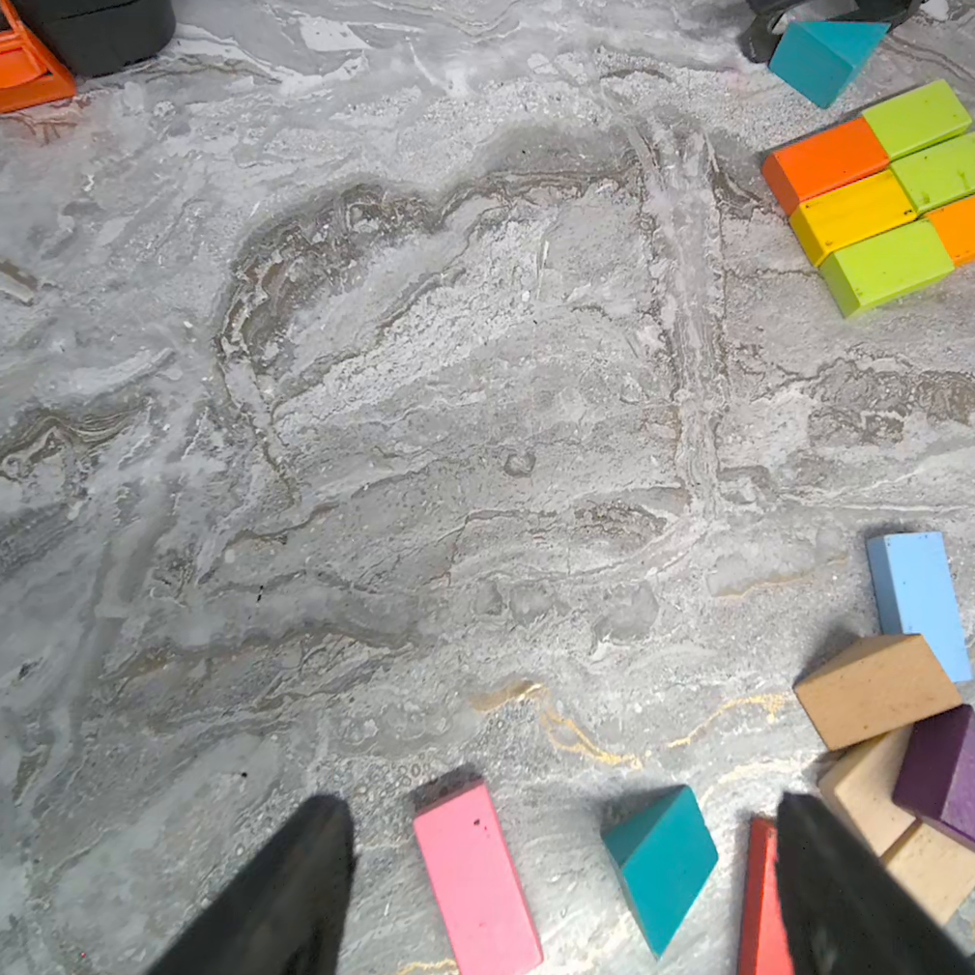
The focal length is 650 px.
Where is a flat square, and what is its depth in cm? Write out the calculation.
Location: (897, 193)
Endpoints: (799, 238), (903, 190)
Size in the image = √((903 − 799)² + (238 − 190)²) = 115 px
Physical size ≈ 6.1 cm
Distance = focal length × physical size ÷ size in the image = 650 × 6.1 ÷ 115 = 34.5 cm
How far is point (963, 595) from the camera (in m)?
0.299
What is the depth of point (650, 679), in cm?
27.3
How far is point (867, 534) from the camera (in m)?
0.302
